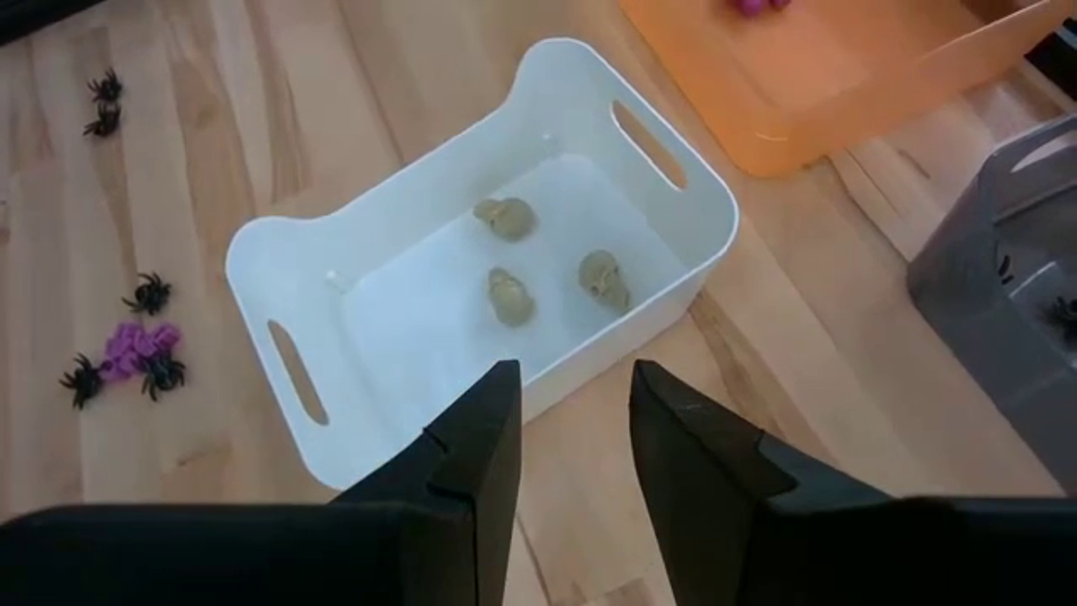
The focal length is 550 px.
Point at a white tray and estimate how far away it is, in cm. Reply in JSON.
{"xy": [364, 276], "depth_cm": 31.5}
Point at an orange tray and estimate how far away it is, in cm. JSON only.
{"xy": [805, 76], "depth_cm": 32.2}
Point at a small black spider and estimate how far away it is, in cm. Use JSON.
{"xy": [152, 293], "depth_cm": 33.8}
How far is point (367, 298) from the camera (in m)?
0.311
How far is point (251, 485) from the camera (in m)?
0.285
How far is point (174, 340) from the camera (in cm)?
32.4
